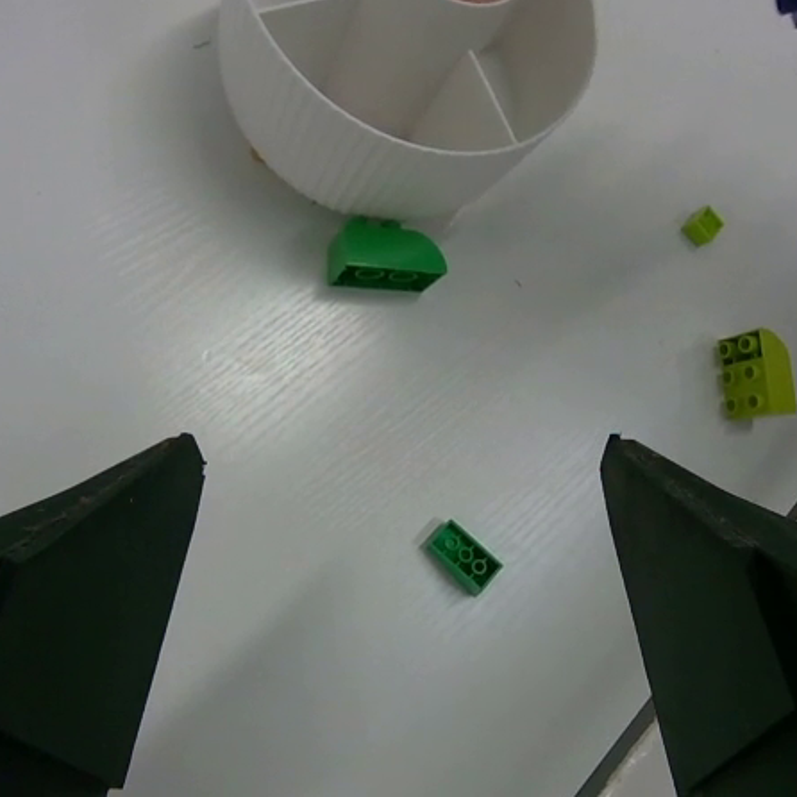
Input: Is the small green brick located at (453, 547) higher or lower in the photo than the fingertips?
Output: In the photo, the small green brick located at (453, 547) appears lower than the fingertips.
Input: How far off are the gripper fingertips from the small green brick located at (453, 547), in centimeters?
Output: 17.9 centimeters in a straight line.
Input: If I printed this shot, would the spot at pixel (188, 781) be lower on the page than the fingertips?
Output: Yes.
